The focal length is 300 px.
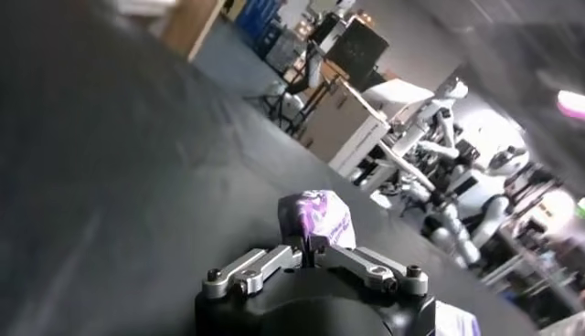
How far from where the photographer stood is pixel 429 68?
19.822 ft

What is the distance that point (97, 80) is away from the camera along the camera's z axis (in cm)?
35.0

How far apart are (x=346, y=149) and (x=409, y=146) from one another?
0.324 m

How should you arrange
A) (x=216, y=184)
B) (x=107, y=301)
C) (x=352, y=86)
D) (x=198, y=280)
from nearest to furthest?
1. (x=107, y=301)
2. (x=198, y=280)
3. (x=216, y=184)
4. (x=352, y=86)

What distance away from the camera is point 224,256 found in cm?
25.3

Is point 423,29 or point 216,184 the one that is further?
point 423,29

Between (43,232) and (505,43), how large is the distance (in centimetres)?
681.4

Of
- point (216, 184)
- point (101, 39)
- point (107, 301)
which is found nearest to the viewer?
point (107, 301)

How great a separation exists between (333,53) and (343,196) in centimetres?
184.4

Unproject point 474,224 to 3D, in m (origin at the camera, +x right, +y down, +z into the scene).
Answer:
(1.172, 0.356, 1.915)

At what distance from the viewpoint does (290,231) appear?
0.252 metres

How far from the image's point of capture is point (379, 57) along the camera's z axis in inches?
80.19

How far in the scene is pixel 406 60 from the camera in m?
6.151

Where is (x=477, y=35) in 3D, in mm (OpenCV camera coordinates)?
(3414, -2466, 5484)

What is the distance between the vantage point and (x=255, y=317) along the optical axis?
5.67 inches

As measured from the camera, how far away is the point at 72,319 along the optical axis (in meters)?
0.154

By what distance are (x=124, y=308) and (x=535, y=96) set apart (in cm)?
678.0

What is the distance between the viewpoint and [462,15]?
217.17 inches

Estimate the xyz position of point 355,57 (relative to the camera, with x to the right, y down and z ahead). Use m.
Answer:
(0.437, -0.781, 2.093)

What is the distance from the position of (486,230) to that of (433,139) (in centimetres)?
127.7

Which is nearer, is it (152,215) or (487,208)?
(152,215)

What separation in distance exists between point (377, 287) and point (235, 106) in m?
0.473
